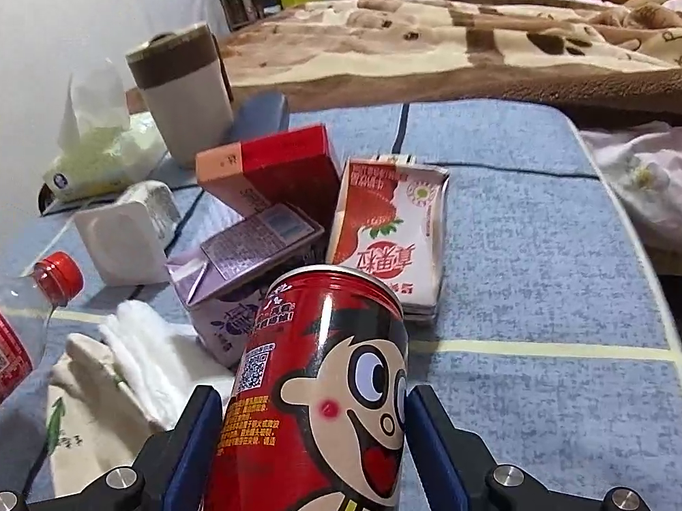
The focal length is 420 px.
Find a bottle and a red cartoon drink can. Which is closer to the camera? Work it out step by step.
Bottle: pixel (9, 315), depth ≈ 16.8 cm
Red cartoon drink can: pixel (301, 494), depth ≈ 7.9 cm
Depths: 7.9 < 16.8
Answer: red cartoon drink can
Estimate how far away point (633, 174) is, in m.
0.36
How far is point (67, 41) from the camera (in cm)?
118.8
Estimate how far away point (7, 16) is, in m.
0.92
